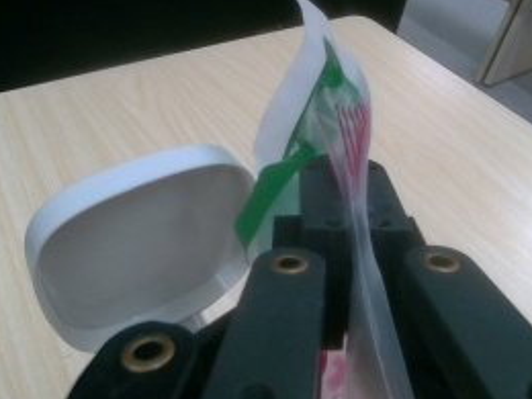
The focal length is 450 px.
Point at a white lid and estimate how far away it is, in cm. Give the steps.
Location: (136, 254)
Endpoints: (32, 282), (236, 213)
Apparent span = sqrt((236 - 32)**2 + (282 - 213)**2) = 215 px
Real span ~ 6.5 cm
Depth = focal length * real span / apparent span = 450 * 6.5 / 215 = 13.6 cm
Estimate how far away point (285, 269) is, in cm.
7.0
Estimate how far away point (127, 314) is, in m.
0.16
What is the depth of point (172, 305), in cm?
17.3
